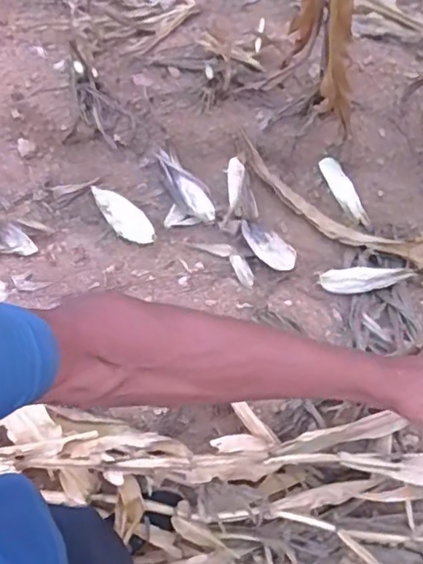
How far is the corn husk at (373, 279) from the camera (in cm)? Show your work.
Edge pixels: (319, 285), (416, 273)
Real size ≈ 24.8 cm
Size in pixels = √((416 - 319)² + (285 - 273)²) = 98 px
Focal length ≈ 580 px
Distance from the camera = focal length · real size / size in pixels = 580 · 24.8 / 98 = 146.8 cm
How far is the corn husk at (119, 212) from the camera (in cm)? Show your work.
Edge pixels: (96, 186), (143, 245)
Real size ≈ 20.1 cm
Size in pixels = √((143 - 96)² + (245 - 186)²) = 75 px
Distance from the camera = focal length · real size / size in pixels = 580 · 20.1 / 75 = 155.4 cm
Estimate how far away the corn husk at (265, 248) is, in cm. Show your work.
Edge pixels: (240, 221), (294, 268)
Real size ≈ 18.8 cm
Size in pixels = √((294 - 240)² + (268 - 221)²) = 72 px
Distance from the camera = focal length · real size / size in pixels = 580 · 18.8 / 72 = 151.4 cm
